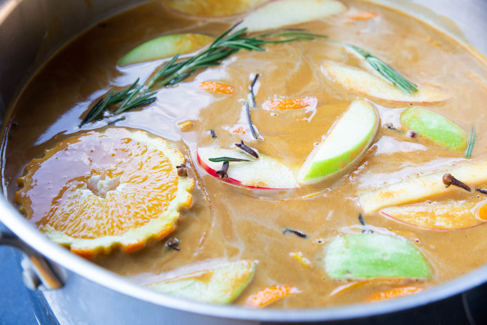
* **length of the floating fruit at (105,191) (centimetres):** 7.4
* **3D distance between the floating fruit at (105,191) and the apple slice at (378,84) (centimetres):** 15.3
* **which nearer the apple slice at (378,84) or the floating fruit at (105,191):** floating fruit
